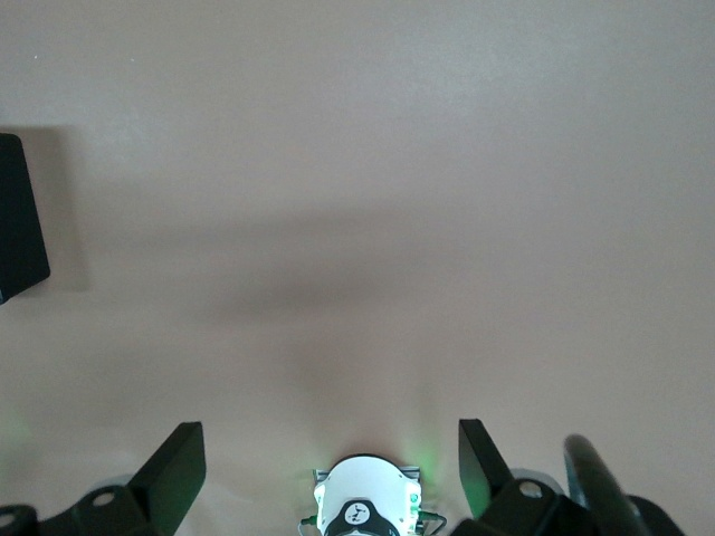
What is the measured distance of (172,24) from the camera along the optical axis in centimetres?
56.1

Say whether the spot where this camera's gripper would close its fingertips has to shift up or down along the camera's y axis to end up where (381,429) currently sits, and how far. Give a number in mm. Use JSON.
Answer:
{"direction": "down", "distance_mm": 208}

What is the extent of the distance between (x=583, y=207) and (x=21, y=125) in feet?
2.63

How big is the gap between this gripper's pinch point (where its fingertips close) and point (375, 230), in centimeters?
47.4

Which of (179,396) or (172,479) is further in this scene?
(179,396)

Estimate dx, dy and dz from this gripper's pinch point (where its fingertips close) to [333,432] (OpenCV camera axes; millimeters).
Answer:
(-35, 218, 570)

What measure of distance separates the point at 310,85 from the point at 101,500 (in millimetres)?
555

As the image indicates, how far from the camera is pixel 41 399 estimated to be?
2.506ft

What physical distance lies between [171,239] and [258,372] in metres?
0.25

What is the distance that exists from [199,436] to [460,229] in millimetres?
511

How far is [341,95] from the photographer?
1.874 ft

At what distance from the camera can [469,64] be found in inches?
21.54

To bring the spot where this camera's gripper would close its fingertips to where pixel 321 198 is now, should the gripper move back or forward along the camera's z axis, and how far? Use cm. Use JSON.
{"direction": "forward", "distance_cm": 45.1}

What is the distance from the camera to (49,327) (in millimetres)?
718

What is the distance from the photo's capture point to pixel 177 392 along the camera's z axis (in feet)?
2.41

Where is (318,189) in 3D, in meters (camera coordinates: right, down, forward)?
(-0.058, -0.114, 0.611)

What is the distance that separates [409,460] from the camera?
0.74 metres

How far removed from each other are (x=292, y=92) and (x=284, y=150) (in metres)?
0.08

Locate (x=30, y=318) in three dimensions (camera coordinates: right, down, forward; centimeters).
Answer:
(-55.1, 8.2, 71.5)

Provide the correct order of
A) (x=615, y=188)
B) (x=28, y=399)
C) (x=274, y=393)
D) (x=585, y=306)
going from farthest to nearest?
(x=28, y=399) → (x=274, y=393) → (x=585, y=306) → (x=615, y=188)

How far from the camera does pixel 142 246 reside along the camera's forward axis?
0.66 meters

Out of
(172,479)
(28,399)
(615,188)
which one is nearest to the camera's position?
(172,479)

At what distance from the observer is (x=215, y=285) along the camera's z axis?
669 millimetres

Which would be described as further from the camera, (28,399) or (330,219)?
(28,399)

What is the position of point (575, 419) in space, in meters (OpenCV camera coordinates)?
(0.345, 0.240, 0.688)

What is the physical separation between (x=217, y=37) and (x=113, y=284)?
405mm
